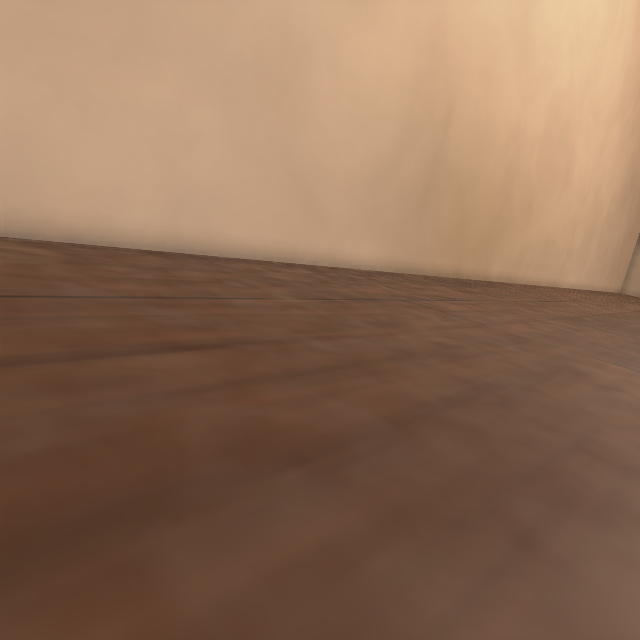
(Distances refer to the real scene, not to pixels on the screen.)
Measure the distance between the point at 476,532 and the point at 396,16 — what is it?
102.8 cm

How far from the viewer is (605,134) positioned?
2.235 meters

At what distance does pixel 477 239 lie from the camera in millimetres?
1526

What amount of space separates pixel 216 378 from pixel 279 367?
0.051 m

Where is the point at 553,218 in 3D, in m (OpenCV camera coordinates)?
(0.952, -0.414, 2.021)

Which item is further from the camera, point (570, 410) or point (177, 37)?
point (177, 37)

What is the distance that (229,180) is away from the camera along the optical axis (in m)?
0.773

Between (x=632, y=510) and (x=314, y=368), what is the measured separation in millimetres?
181

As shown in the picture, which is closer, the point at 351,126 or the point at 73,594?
the point at 73,594

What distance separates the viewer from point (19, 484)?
147mm

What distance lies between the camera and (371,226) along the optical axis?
1.091m

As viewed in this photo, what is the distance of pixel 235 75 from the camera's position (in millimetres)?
728

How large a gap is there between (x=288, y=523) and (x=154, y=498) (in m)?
0.042

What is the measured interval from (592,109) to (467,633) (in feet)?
7.689

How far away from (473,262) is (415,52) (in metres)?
0.702

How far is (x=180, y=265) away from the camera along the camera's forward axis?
62.6 cm

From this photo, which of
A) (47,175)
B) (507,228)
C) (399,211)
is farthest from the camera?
(507,228)

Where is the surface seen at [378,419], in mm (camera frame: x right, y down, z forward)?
(30, 51, 256)

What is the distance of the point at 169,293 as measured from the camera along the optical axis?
1.478 ft

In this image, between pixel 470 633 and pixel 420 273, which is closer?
pixel 470 633

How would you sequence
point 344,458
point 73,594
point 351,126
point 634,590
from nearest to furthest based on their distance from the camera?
1. point 73,594
2. point 634,590
3. point 344,458
4. point 351,126

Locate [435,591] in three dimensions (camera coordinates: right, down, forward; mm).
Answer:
(32, 76, 139)

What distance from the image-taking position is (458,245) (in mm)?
1439
